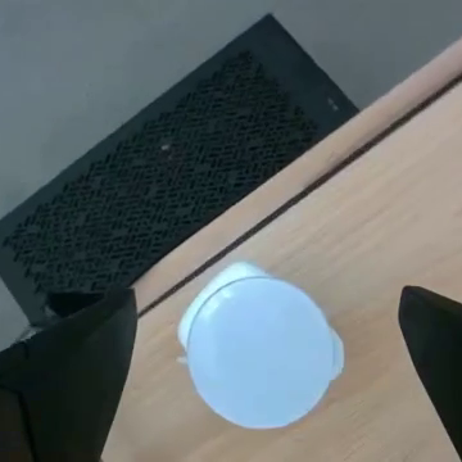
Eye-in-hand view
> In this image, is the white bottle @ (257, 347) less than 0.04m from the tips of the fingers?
yes
